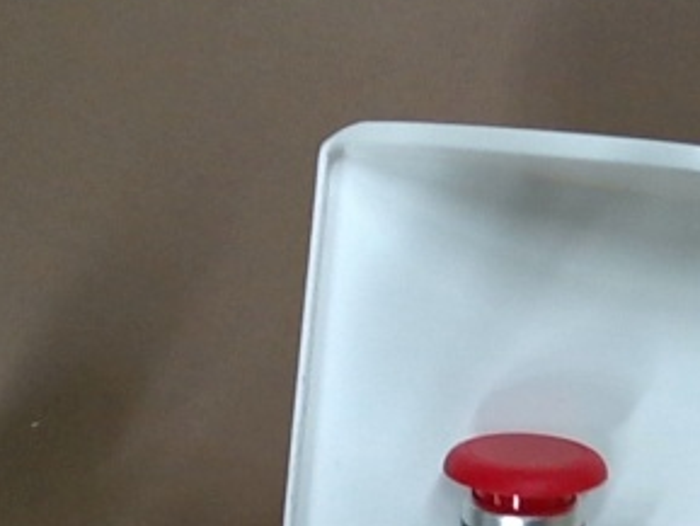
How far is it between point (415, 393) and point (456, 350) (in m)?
0.015

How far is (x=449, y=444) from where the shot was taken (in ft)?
0.786

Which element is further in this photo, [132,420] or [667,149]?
[132,420]

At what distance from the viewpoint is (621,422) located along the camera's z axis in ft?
0.775

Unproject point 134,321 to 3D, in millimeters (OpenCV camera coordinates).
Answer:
(-84, 24, 394)

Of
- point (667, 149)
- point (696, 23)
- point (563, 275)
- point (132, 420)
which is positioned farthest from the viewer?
point (132, 420)

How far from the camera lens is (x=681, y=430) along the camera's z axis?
234mm

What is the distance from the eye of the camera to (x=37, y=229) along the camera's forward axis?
395 millimetres

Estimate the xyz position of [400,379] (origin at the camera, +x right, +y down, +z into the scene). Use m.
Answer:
(0.013, 0.030, 0.238)

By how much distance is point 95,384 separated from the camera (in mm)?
396

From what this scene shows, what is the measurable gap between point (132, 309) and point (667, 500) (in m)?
0.235

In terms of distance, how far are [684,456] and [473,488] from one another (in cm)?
6.0

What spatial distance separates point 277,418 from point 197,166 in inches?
4.11

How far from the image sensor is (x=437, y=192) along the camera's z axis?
0.755ft

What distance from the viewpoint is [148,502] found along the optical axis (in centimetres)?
39.7

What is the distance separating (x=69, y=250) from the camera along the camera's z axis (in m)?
0.394

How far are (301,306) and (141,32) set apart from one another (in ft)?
0.389

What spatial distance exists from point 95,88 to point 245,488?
166mm

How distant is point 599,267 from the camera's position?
0.760ft

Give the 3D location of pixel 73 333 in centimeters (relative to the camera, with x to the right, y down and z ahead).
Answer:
(-10.8, 2.9, 39.6)

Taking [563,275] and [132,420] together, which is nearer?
[563,275]

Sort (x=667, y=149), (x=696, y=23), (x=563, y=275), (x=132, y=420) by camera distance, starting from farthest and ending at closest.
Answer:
(x=132, y=420) > (x=696, y=23) > (x=563, y=275) > (x=667, y=149)

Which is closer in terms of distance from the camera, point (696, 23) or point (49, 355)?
point (696, 23)
